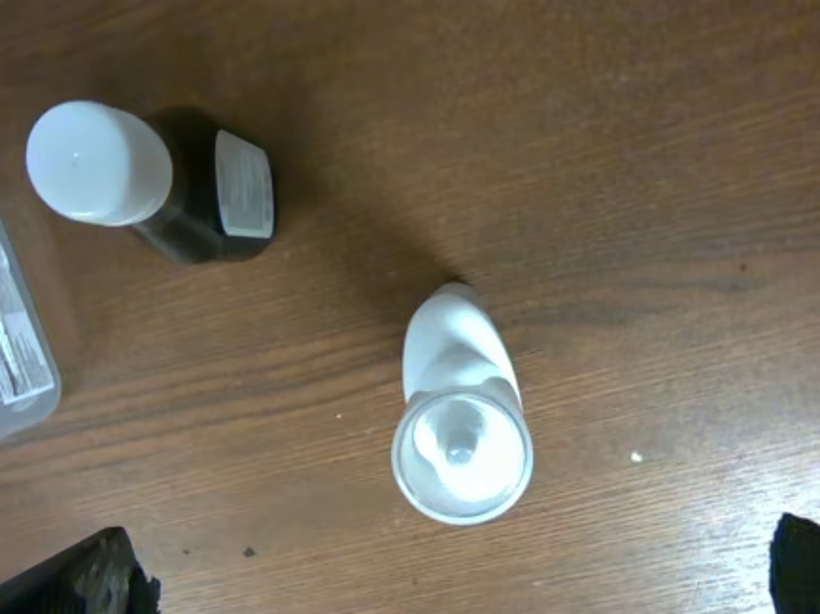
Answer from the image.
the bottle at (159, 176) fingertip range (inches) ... 5.0
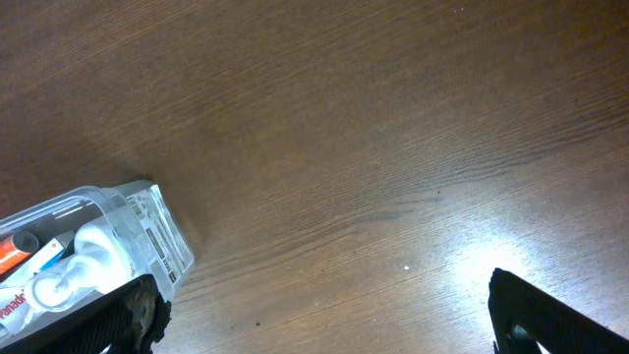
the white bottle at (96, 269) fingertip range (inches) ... 8.9
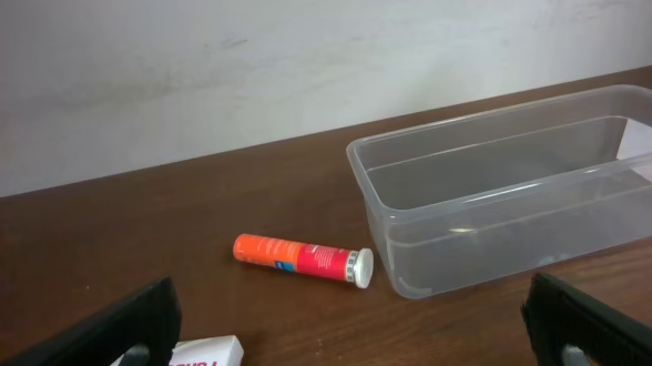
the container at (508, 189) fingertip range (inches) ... 8.1
